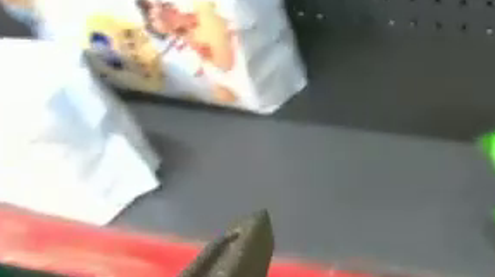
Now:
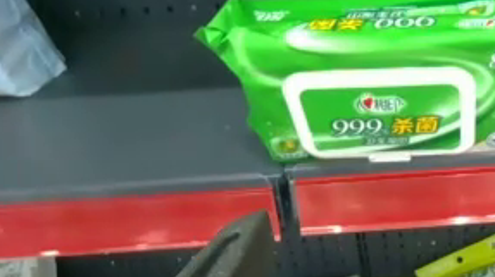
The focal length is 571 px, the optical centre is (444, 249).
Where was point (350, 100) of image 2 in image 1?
out of view
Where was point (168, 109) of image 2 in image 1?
[404, 161]
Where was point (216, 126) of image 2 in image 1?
[455, 199]
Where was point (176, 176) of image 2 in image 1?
[411, 265]
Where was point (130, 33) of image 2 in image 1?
[371, 46]
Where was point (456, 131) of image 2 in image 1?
out of view
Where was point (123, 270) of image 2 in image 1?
hidden
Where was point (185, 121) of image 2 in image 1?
[422, 183]
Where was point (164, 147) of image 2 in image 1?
[399, 217]
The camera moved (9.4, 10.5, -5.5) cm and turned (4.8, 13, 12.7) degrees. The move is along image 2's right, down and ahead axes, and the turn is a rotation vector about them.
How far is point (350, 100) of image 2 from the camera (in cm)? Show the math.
In image 1: out of view, so can't triangulate
Depth ≈ 34.5 cm
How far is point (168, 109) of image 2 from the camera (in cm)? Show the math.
In image 1: (404, 161)
Lens distortion: small
Corrected for the turn = (404, 161) rotated by (-4.8, -13, -12.7) degrees = (257, 232)
Shift in y = 232 - 109 = 123 px
Pixels from centre = 232 - 249 = -17 px
Depth = (focal length · move down - pixels from centre · move ahead) / shift = (571 · 10.5 - (-17) · (-5.5)) / 123 = (5995.5 - 93.5) / 123 = 5902 / 123 = 48.0 cm
